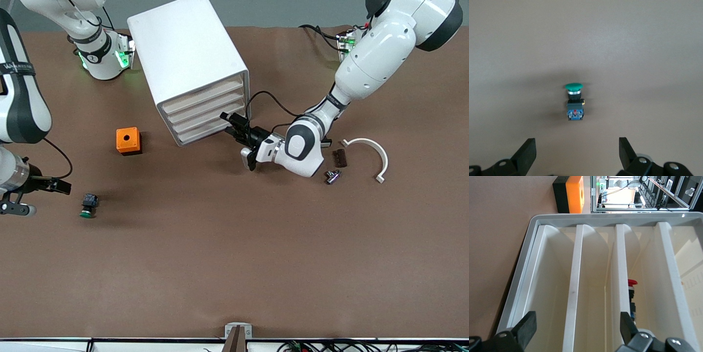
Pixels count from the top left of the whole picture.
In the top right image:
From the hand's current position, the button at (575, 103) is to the left.
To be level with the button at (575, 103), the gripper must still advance 14.9 cm.
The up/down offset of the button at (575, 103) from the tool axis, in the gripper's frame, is 1.1 cm up.
